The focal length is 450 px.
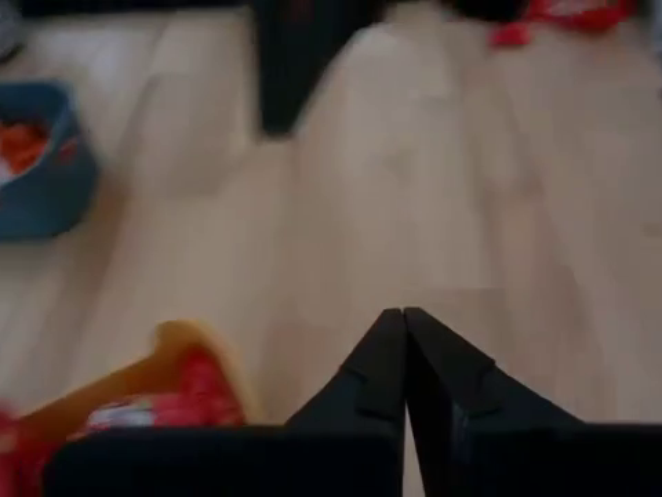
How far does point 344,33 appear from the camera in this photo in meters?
0.186

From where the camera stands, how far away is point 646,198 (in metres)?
0.296

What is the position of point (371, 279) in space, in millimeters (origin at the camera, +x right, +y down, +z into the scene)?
(26, 19, 276)

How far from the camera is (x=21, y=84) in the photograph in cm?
32.1

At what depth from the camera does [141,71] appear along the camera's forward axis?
426 mm

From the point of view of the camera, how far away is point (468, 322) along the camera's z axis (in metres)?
0.253

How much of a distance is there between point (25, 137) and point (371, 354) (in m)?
0.321

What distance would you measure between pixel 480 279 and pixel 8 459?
24.6 centimetres

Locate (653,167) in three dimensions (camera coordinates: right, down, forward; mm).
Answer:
(236, -59, 311)

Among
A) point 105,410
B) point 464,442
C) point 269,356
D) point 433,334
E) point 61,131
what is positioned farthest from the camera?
point 61,131

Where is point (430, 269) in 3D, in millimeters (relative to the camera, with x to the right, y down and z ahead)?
(63, 13, 276)

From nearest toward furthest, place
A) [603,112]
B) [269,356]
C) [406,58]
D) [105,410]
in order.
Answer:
1. [105,410]
2. [269,356]
3. [603,112]
4. [406,58]

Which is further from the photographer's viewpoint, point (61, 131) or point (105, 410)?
point (61, 131)

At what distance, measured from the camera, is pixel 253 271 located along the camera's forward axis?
286mm

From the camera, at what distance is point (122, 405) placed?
0.641 ft

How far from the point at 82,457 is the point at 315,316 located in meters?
0.228

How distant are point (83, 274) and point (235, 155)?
0.134 m

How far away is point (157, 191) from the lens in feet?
1.095

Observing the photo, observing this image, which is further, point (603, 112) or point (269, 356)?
point (603, 112)

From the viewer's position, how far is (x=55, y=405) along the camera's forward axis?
20.8 cm

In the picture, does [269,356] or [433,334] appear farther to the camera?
[269,356]

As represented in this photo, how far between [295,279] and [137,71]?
28.4 centimetres

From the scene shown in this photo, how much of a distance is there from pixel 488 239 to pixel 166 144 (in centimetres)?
25.8
